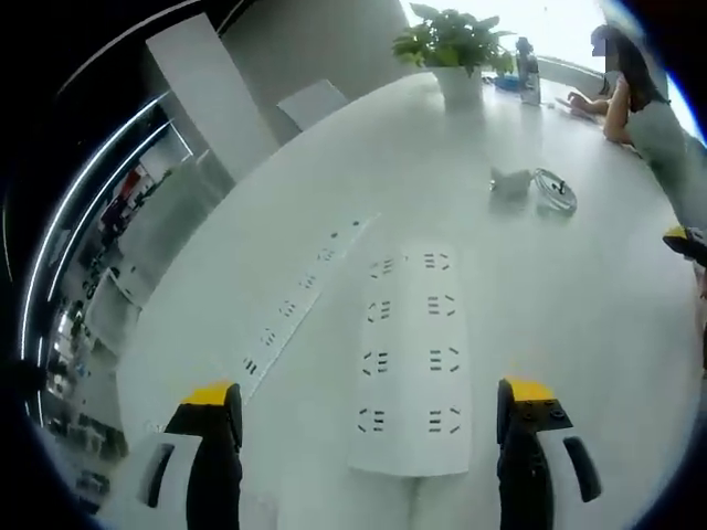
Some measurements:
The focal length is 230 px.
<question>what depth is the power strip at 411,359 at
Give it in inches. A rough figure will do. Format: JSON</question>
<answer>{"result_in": 7}</answer>
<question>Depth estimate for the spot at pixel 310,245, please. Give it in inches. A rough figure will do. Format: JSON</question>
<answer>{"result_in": 12}</answer>
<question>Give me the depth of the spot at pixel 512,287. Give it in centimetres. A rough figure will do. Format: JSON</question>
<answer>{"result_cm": 19}</answer>
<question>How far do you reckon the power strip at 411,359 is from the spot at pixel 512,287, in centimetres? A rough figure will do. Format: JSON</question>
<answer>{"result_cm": 12}</answer>
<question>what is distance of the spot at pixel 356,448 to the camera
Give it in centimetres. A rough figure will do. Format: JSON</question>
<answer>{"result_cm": 14}</answer>
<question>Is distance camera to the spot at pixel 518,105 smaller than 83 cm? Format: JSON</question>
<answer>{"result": true}</answer>
